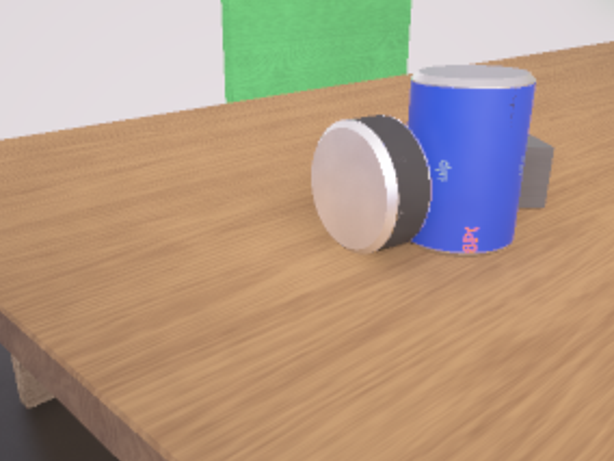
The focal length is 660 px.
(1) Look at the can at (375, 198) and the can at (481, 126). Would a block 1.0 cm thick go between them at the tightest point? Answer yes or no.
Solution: no
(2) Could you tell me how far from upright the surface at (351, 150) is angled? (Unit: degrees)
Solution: 0 deg
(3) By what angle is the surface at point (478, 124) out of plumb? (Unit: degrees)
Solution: 0 deg
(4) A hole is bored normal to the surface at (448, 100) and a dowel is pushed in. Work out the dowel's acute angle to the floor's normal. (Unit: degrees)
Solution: 90 deg
